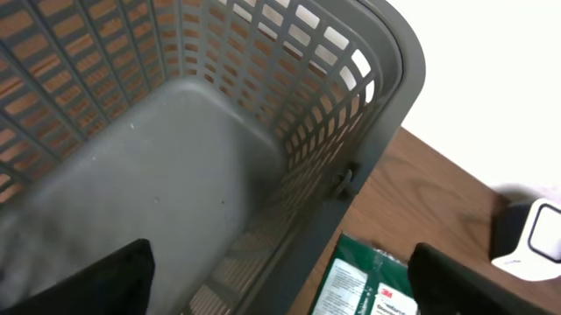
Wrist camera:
what depth is the green packet near <365, 287> at
1: 18.6 cm
2: 186.3 cm
3: 40.0 cm
4: 86.4 cm
=> 3
what depth is the grey plastic basket near <238, 97> at
1: 43.7 cm
2: 31.1 cm
3: 22.1 cm
=> 1
Does the grey plastic basket near <238, 97> lie on the left-hand or right-hand side of the gripper?
1: right
2: left
=> 2
Which way should I jog the tool to line it up with the green packet near <365, 287>, left or right?
1: right
2: left
=> 1
